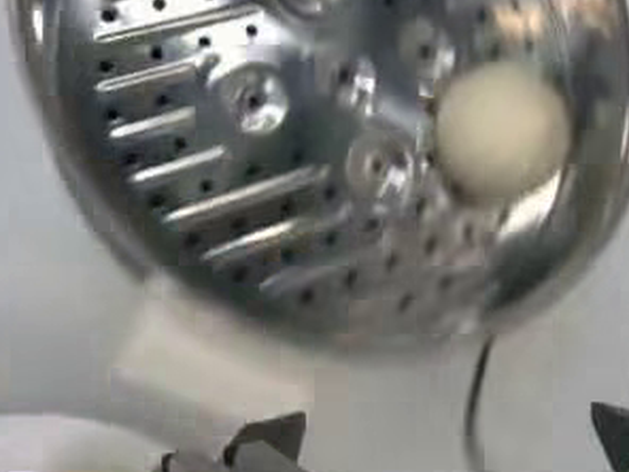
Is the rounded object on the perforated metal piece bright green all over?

No, it is cream-coloured.

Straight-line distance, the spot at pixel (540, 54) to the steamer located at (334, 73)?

~11.7 centimeters.

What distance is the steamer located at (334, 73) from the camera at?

~38.0 centimeters.

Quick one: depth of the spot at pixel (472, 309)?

~33.6 centimeters.

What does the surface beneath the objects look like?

It is a plain, pale white or light grey surface.

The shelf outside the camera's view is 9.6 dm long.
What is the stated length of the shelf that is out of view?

9.6 dm

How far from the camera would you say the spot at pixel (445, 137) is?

~36.3 centimeters.

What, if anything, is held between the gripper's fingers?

The gripper does not appear to be holding anything.

